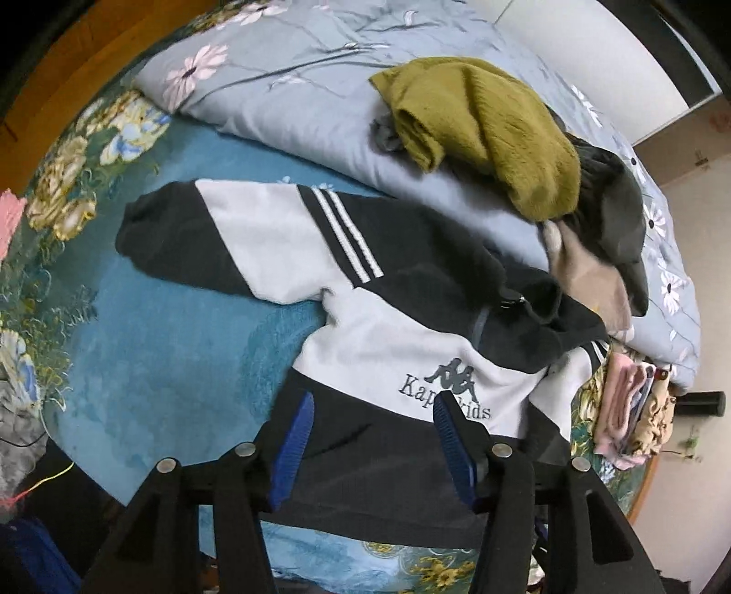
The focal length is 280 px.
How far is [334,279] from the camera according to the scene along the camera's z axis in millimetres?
333

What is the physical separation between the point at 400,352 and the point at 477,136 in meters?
0.299

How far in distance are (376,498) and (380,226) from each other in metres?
0.344

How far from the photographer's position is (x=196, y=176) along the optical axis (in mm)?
326

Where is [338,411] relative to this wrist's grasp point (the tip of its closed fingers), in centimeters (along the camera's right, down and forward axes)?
(-3.1, 7.3, 16.8)

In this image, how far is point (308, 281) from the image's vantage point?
0.328 m

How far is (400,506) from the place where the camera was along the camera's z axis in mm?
303

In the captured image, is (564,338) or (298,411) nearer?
(298,411)

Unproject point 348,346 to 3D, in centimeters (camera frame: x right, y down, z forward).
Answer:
(-1.9, 3.5, 31.1)

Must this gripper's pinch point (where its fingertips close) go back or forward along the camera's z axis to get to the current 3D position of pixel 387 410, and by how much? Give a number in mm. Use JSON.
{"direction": "forward", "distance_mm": 179}

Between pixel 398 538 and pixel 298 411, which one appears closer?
pixel 298 411

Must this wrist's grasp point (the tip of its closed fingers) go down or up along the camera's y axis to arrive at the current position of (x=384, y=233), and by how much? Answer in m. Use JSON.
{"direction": "up", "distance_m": 0.136}

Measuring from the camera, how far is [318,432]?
29.0 centimetres

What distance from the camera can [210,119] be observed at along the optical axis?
33.2 cm

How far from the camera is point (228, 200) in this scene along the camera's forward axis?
0.321m

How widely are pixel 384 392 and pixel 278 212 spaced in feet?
0.856

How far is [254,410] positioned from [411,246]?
0.894ft

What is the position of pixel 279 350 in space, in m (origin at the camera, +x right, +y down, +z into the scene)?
(-0.100, 0.041, 0.311)

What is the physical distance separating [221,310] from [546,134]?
52.2 cm

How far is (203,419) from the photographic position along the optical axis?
273mm

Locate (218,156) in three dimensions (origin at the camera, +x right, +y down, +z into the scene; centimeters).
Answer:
(-22.6, -24.2, 33.8)

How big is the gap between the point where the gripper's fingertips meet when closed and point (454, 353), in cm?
21.2

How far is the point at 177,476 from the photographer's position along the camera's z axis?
0.058 meters

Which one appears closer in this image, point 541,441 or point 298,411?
point 298,411

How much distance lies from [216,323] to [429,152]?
13.27 inches
